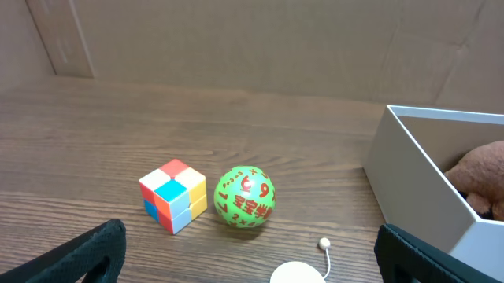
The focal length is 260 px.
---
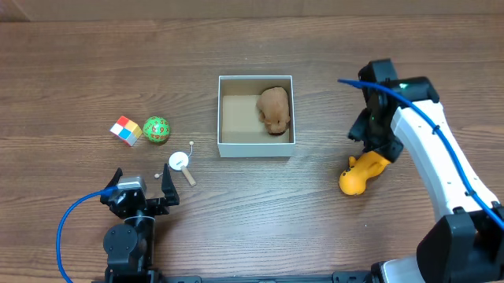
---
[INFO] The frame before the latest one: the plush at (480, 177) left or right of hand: Right.
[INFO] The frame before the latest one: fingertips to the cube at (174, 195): 0.171 m.
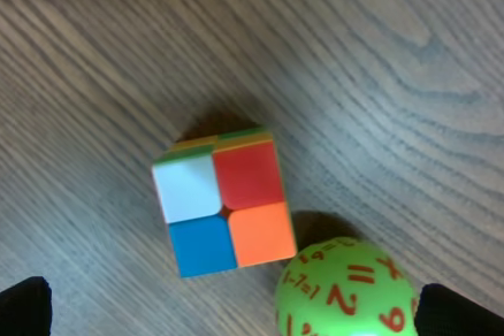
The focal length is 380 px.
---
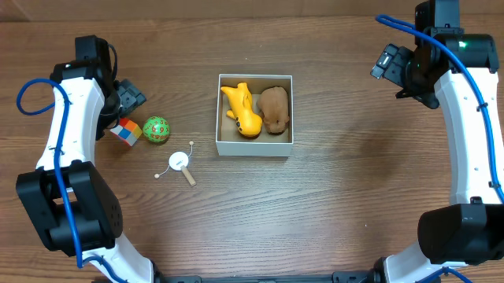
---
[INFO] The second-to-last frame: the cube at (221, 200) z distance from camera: 0.148 m.
